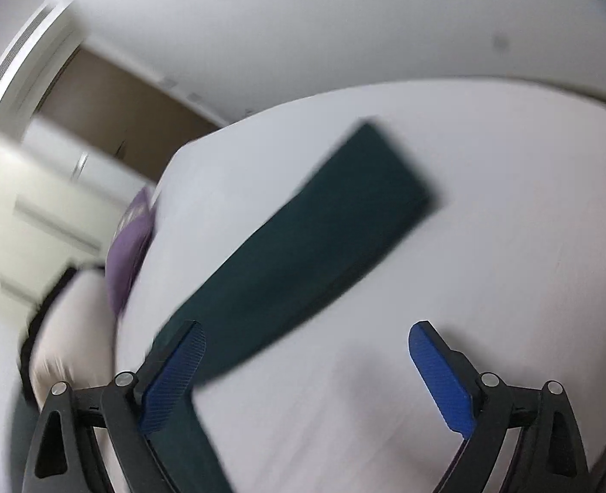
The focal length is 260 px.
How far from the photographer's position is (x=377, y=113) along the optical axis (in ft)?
0.768

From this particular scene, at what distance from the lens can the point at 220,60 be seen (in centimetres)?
149.4

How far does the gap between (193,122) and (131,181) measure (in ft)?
2.967

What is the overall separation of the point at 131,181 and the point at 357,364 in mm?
2875

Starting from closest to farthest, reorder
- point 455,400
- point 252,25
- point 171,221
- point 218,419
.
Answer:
point 455,400
point 218,419
point 171,221
point 252,25

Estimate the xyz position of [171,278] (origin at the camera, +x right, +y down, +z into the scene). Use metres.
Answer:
(-0.273, 0.064, 0.509)

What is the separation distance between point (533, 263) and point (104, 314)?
4.140ft

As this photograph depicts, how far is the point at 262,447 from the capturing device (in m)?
0.196

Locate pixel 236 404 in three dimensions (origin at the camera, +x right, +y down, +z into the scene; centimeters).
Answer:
(-7.3, 16.8, 24.6)

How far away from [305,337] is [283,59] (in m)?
1.584

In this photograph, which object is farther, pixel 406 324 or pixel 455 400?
pixel 406 324

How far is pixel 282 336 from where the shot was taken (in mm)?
240

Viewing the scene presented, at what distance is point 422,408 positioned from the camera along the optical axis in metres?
0.129

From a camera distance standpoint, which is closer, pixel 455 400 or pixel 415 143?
pixel 455 400

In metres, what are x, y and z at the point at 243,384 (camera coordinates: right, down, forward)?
(-0.063, 0.145, 0.252)

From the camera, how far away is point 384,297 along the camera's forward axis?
174 millimetres

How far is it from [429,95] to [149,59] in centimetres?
266.8

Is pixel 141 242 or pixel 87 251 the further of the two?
pixel 87 251

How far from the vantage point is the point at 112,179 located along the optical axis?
7.021ft

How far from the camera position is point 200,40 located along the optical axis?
1.311 m

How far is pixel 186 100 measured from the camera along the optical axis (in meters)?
2.350

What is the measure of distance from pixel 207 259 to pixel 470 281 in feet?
1.169

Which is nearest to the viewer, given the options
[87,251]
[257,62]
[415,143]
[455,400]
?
[455,400]
